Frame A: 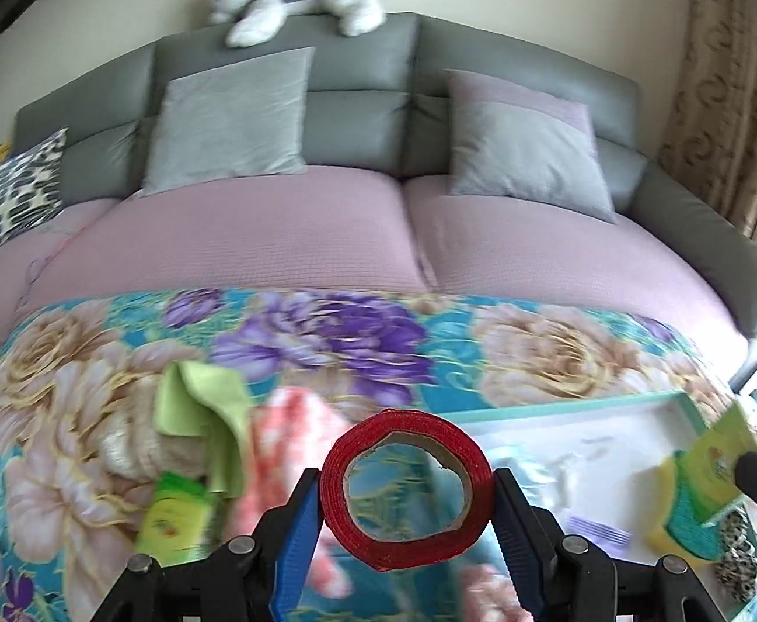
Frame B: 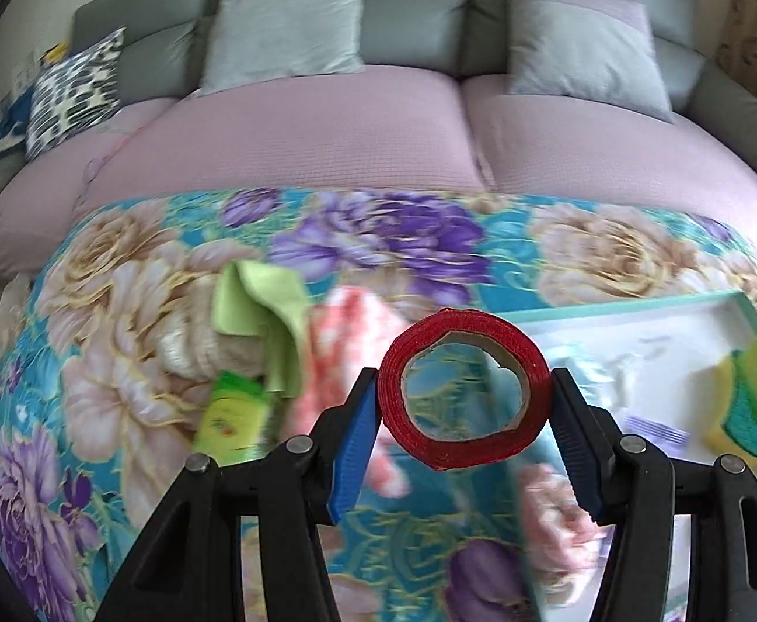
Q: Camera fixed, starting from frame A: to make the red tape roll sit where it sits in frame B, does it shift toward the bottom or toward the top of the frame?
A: toward the top
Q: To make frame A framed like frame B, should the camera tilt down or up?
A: down
